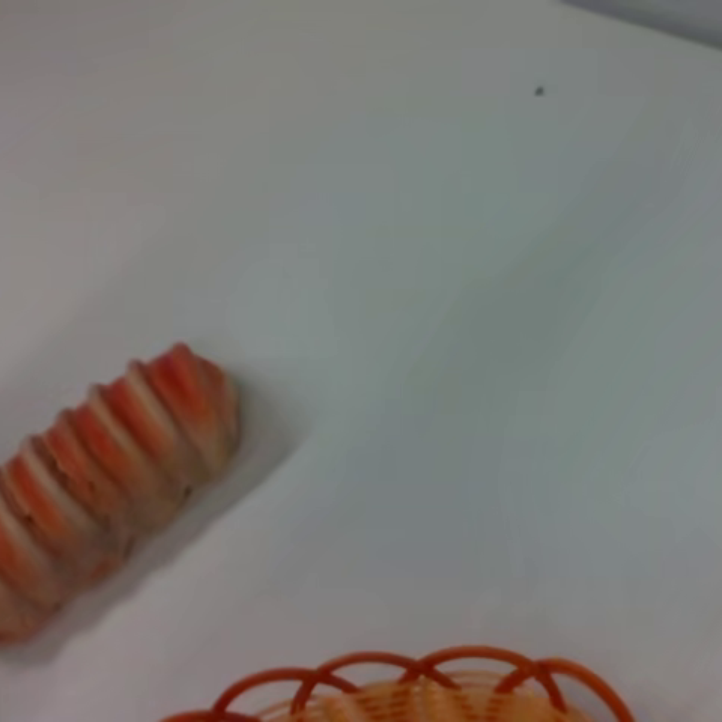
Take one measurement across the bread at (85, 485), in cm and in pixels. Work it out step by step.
Real size ≈ 5.6 cm
Edge pixels: (44, 432), (133, 547)
Size in the image = √((133 - 44)² + (547 - 432)²) = 145 px
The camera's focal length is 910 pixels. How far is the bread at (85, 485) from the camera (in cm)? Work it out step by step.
Distance = focal length × real size / size in the image = 910 × 5.6 / 145 = 35.1 cm
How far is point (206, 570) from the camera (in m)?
0.347
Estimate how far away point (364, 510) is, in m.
0.343
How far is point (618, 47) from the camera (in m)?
0.450
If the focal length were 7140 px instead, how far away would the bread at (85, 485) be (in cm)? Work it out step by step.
Distance = focal length × real size / size in the image = 7140 × 5.6 / 145 = 275.8 cm
